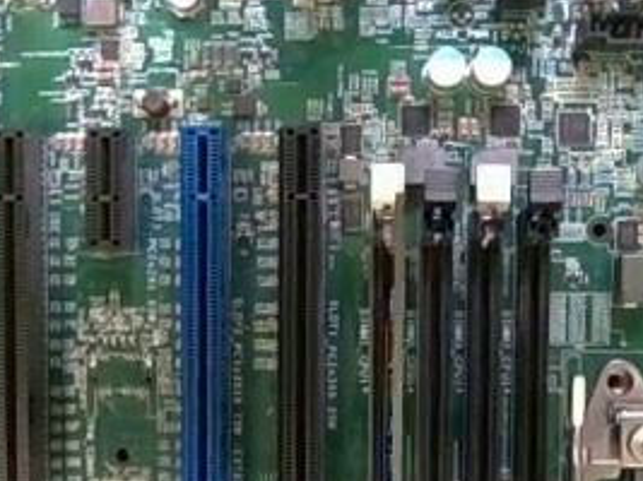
How much is the distance from the ram stick at pixel (388, 407) to pixel (292, 111)? Give it in centimeters. Roughly is fine. Write numbers in words.
=> Seven centimetres.
How far from the camera would you say the ram stick at pixel (388, 407) is? Give it in centimeters. Roughly is fine. Write numbers in words.
=> Twenty centimetres.
Measure how far pixel (275, 349) and pixel (150, 455) are from each other. Give it in centimeters. Roughly is fine. Write numbers in words.
=> Four centimetres.
What's the camera depth reading for pixel (150, 455)? Give it in centimeters. Roughly is fine. Write numbers in words.
=> Twenty centimetres.
Can you estimate how far pixel (323, 438) is from pixel (331, 22)? Give it in centimeters. Roughly is fine. Write numbers in words.
=> Nine centimetres.
